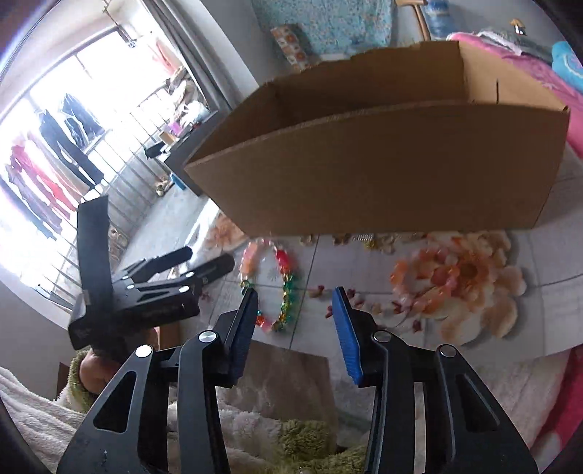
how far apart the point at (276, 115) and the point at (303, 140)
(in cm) 24.7cm
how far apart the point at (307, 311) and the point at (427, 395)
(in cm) 12.0cm
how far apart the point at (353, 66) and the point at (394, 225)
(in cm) 23.5cm
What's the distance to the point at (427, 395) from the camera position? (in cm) 6.1cm
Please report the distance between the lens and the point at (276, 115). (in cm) 32.6cm
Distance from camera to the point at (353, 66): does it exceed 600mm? nope
